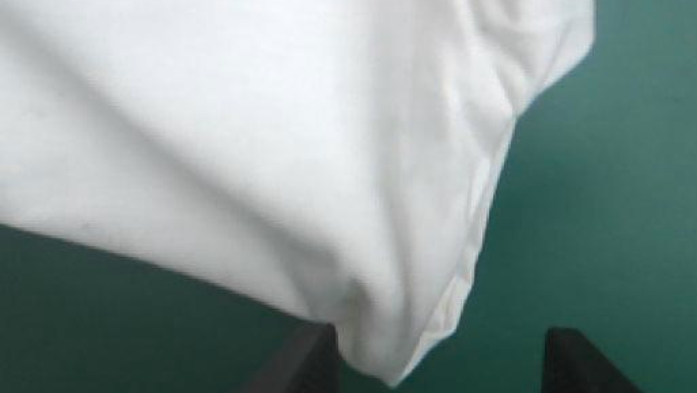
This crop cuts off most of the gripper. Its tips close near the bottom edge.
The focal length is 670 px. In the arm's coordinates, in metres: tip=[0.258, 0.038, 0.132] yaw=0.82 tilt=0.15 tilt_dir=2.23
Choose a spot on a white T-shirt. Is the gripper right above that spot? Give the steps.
White T-shirt: at (264, 99)
Spot straight below the gripper: (435, 309)
Error right in the picture ≈ -0.040 m
Error up in the picture ≈ 0.046 m
Picture right, in the arm's axes = (cos(yaw), sin(yaw)) = (cos(0.82), sin(0.82)) = (0.682, 0.731)
Picture up, in the arm's axes = (-sin(yaw), cos(yaw)) = (-0.731, 0.682)
Move = error right × picture right + error up × picture up = -0.040 × (0.682, 0.731) + 0.046 × (-0.731, 0.682) = (-0.061, 0.002) m
Goal = tip + move = (0.258, 0.038) + (-0.061, 0.002) = (0.197, 0.040) m
Distance to move = √((-0.061)² + 0.002²) = 0.061 m
Lined up (within 0.02 m)? 0.061 ≥ 0.02, so no
